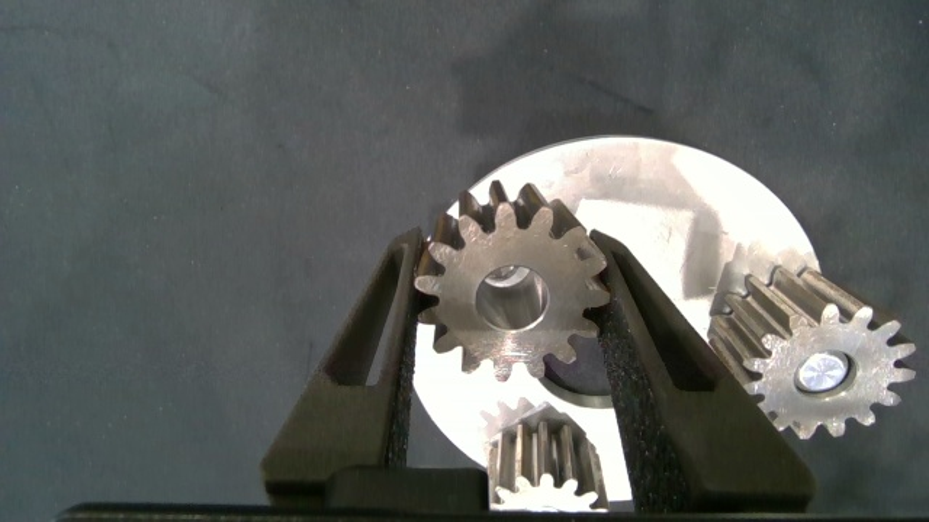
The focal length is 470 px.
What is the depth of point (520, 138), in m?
0.145
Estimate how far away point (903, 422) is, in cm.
16.5
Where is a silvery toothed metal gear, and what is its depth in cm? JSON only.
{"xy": [511, 263], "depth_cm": 9.9}
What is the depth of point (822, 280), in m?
0.133
